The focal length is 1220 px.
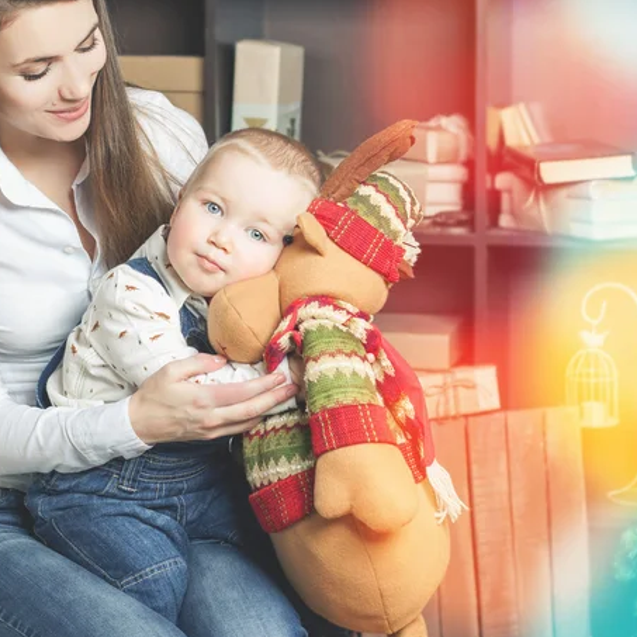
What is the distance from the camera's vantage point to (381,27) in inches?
97.5

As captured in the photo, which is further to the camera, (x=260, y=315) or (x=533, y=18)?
(x=533, y=18)

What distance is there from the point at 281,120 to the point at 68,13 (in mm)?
935

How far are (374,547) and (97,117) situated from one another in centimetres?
64

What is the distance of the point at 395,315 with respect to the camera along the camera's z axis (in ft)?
7.88

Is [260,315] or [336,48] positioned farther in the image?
[336,48]

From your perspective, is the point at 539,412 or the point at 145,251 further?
the point at 539,412

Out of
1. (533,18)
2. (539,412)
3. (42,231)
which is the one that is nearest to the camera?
(42,231)

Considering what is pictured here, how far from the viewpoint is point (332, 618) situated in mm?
1311

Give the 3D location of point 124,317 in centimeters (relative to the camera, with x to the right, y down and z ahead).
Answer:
(-21, 0, 129)

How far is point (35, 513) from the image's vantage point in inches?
54.0

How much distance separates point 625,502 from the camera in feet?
7.46

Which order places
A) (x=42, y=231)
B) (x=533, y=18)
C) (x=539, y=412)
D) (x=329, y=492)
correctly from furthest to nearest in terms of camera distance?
(x=533, y=18)
(x=539, y=412)
(x=42, y=231)
(x=329, y=492)

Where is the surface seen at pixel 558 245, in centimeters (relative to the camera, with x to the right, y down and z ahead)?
(42, -13, 215)

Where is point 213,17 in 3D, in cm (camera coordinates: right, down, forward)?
(-19, -55, 221)

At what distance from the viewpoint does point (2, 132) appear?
149 centimetres

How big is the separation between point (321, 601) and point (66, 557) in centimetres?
29

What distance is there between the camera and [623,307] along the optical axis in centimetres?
248

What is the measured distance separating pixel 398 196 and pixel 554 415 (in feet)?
2.13

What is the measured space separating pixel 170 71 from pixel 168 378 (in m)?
1.13

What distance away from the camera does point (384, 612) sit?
1.27m

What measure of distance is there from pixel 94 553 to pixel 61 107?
0.51m

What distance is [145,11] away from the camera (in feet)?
8.32
